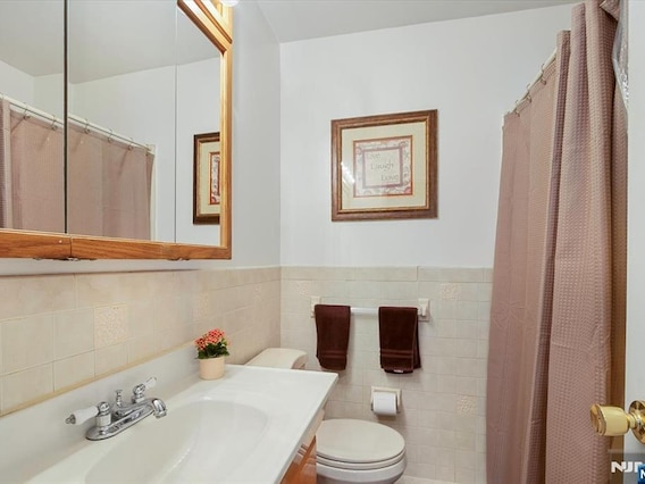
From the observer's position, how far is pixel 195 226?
118 centimetres

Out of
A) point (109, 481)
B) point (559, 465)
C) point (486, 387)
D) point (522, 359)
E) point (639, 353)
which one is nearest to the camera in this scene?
point (639, 353)

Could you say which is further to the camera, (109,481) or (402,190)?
(402,190)

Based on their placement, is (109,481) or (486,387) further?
(486,387)

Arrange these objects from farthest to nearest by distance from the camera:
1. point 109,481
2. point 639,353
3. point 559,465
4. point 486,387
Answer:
point 486,387, point 559,465, point 109,481, point 639,353

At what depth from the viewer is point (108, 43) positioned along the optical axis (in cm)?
87

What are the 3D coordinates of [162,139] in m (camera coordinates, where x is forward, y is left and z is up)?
(1.03, 0.49, 0.32)

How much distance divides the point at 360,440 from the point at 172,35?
1785 millimetres

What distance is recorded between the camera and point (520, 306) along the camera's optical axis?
140 centimetres

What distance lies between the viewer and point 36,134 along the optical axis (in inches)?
26.5

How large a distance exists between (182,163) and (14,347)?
0.69 meters

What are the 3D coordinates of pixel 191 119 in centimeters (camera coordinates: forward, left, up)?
(117, 46, 43)

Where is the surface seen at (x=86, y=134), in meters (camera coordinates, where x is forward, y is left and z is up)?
(0.78, 0.55, 0.25)

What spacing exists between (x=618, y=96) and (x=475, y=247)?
106cm

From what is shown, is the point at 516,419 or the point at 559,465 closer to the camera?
the point at 559,465

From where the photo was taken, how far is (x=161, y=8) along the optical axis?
1.07 meters

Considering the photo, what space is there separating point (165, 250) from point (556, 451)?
1193 millimetres

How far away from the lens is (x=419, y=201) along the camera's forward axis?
1860 mm

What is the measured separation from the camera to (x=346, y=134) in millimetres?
1954

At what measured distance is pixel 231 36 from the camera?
53.9 inches

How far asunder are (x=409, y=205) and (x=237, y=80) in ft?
3.52

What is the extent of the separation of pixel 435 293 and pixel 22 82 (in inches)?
70.0

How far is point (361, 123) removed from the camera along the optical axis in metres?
1.93
